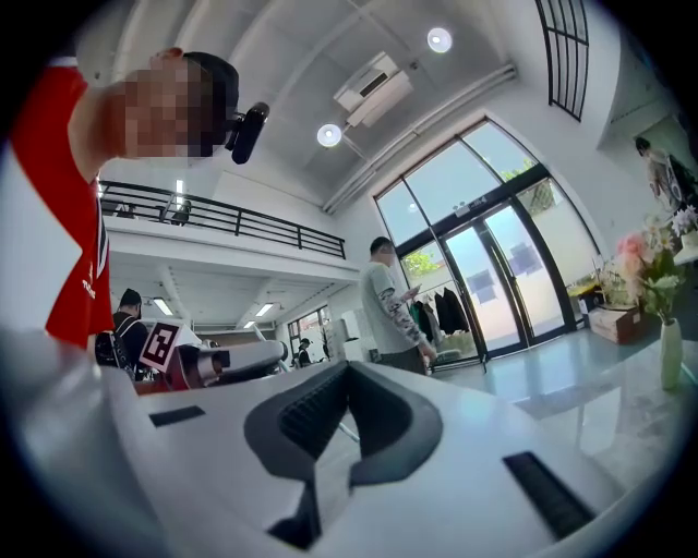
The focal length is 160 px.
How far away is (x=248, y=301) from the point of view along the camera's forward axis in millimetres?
3996

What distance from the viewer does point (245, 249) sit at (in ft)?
7.875

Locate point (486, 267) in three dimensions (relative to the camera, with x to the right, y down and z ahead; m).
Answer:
(2.358, -0.202, 2.376)

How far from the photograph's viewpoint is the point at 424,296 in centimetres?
286.8

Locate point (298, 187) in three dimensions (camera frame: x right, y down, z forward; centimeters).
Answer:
(-148.5, -256.0, 414.1)

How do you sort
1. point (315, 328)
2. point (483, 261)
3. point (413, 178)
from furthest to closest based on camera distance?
point (315, 328) > point (413, 178) > point (483, 261)

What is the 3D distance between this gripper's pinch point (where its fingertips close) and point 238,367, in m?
0.149

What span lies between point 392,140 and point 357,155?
52.14 inches

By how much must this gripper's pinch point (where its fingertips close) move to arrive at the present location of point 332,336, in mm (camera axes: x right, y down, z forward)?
(-449, 1307, 3660)

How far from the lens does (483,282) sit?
2400 millimetres

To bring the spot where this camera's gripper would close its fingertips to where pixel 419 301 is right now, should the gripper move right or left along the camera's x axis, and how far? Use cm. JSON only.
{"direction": "right", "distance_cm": 121.9}

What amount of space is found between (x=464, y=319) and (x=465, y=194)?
7.892 feet

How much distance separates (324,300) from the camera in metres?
4.776

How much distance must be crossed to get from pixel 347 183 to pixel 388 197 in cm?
114.3

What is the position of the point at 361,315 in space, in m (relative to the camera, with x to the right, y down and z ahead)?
(0.231, 0.819, 3.625)

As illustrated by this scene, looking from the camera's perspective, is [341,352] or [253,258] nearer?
[253,258]

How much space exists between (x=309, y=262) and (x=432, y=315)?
2.485 metres

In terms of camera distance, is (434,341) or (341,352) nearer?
(434,341)

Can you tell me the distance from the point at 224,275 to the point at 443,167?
5.133m

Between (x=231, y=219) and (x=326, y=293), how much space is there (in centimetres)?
298.7

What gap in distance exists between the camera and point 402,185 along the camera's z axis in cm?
369.4

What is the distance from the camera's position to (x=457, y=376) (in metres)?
2.045

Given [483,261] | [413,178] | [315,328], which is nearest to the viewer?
[483,261]

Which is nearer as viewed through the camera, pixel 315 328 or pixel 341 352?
pixel 341 352

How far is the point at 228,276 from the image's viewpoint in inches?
108.61

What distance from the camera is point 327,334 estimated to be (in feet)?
12.645

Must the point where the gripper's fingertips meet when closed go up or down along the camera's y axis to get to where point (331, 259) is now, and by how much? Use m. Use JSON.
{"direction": "up", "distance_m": 0.468}
